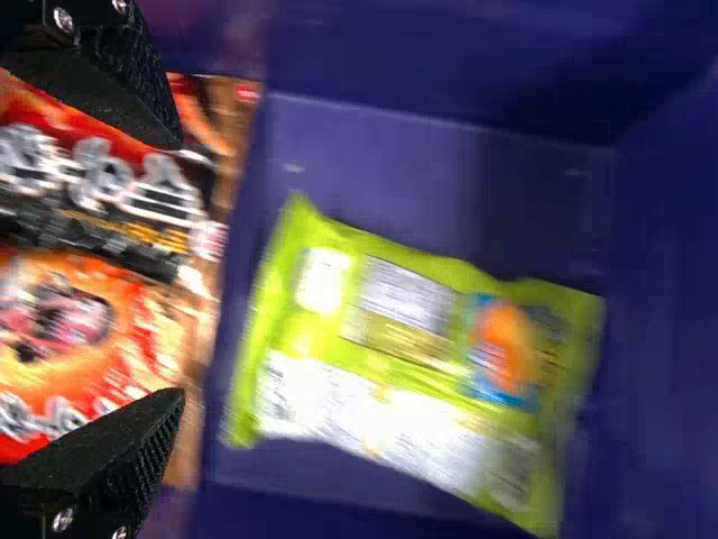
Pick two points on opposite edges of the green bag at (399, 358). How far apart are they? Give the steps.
True size ~ 22.9 cm
Edges: (250, 314), (572, 410)
Size in pixels = sqrt((572 - 250)**2 + (410 - 314)**2) = 336 px
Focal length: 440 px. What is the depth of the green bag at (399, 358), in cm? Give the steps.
Depth = focal length * true size / size in pixels = 440 * 22.9 / 336 = 30.0 cm
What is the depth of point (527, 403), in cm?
29.2
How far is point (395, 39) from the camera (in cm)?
27.8
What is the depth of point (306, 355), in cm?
27.6
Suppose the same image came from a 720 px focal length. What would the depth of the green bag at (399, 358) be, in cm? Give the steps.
Depth = focal length * true size / size in pixels = 720 * 22.9 / 336 = 49.1 cm
